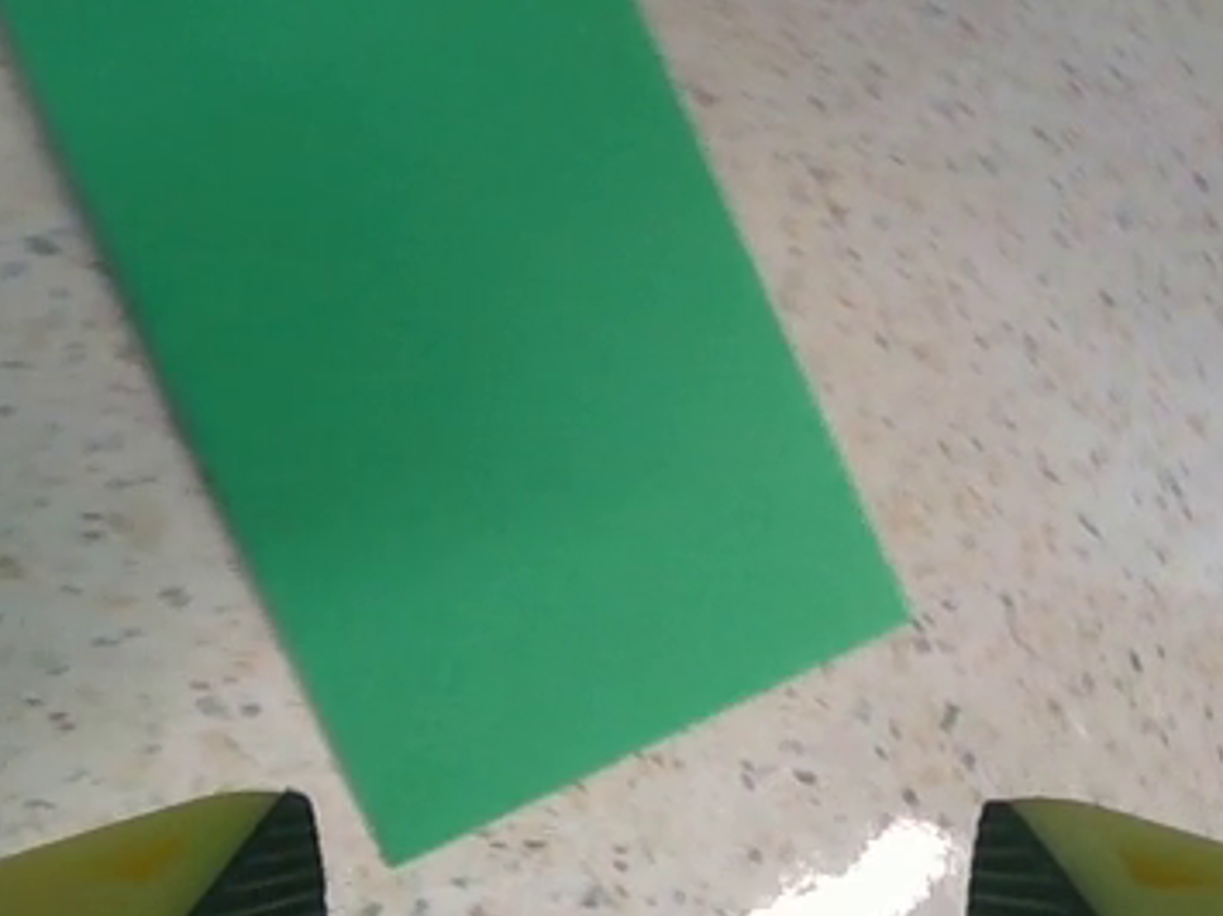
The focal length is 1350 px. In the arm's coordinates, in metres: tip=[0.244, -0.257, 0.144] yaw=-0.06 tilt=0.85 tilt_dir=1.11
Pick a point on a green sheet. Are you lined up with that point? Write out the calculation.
Green sheet: at (494, 404)
Going straight down, the gripper lands at: (302, 807)
Gap right in the image ≈ 0.021 m
Gap up in the image ≈ 0.062 m
Image right, in the arm's axes = (cos(yaw), sin(yaw)) = (cos(-0.06), sin(-0.06)) = (0.998, -0.060)
Image up, in the arm's axes = (-sin(yaw), cos(yaw)) = (0.060, 0.998)
Move = gap right × image right + gap up × image up = 0.021 × (0.998, -0.060) + 0.062 × (0.060, 0.998) = (0.025, 0.061) m
Goal = tip + move = (0.244, -0.257) + (0.025, 0.061) = (0.269, -0.196) m
Length of the move = √(0.025² + 0.061²) = 0.066 m
Lined up (within 0.02 m)? 0.066 ≥ 0.02, so no
